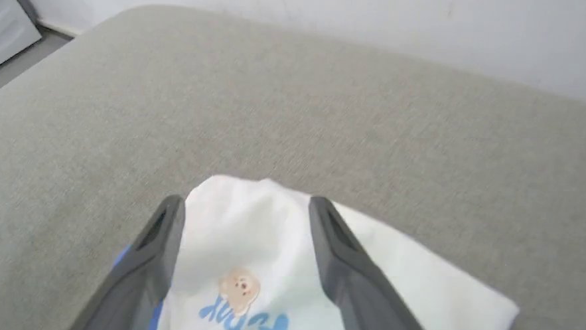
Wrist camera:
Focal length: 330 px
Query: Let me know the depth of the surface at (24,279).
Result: approximately 0.216 metres
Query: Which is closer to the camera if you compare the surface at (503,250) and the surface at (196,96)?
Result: the surface at (503,250)
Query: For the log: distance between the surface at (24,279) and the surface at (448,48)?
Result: approximately 0.530 metres
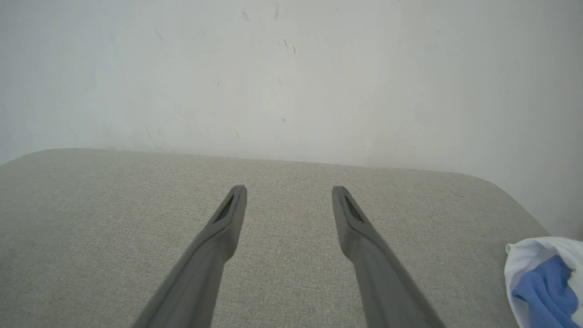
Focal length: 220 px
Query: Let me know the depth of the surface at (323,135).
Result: approximately 0.560 metres
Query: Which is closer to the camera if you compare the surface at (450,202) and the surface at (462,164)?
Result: the surface at (450,202)
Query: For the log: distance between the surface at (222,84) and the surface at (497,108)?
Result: approximately 0.616 metres
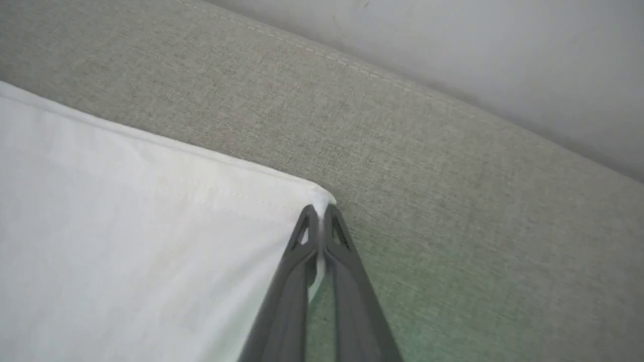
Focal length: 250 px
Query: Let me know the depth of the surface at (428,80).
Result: approximately 0.237 metres
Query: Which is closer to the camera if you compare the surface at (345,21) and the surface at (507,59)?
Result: the surface at (507,59)
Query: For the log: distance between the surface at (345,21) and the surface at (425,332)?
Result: approximately 0.233 metres
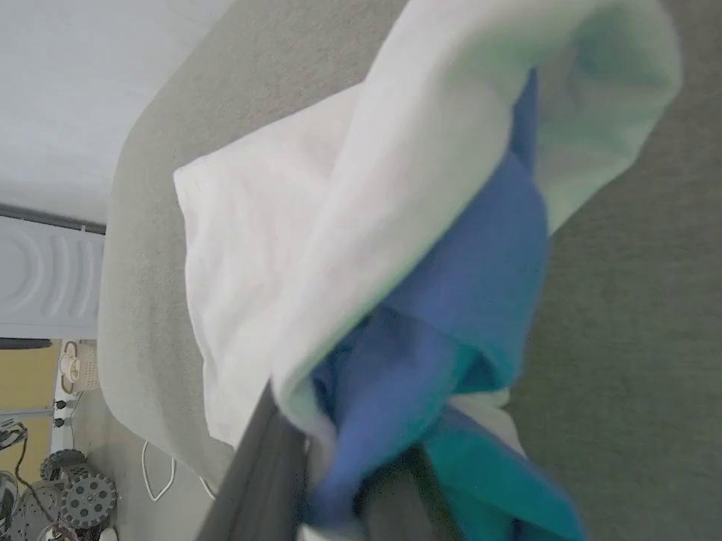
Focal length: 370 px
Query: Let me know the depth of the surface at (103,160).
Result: approximately 0.975 metres
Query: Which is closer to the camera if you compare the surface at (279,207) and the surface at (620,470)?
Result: the surface at (620,470)
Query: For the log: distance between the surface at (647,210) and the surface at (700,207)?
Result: approximately 0.012 metres
